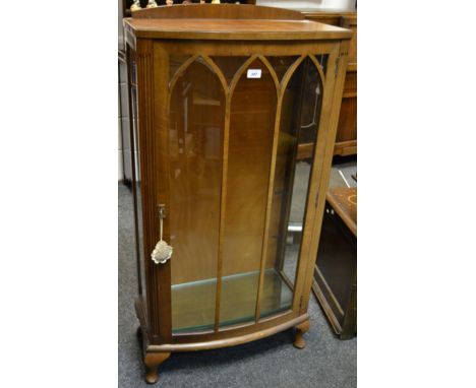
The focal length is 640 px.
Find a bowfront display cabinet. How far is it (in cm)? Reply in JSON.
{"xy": [228, 169], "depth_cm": 202.2}
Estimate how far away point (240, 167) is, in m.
2.035
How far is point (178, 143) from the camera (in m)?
1.898
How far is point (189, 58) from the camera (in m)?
1.747
